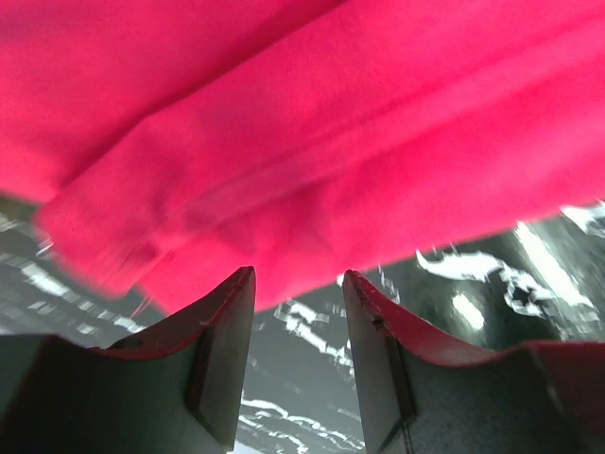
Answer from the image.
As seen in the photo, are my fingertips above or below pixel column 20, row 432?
The fingertips appear above pixel column 20, row 432 in the photo.

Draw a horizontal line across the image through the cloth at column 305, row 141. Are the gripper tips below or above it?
In the image, the gripper tips are below the cloth at column 305, row 141.

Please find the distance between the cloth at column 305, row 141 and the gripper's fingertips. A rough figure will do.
2 inches, roughly.

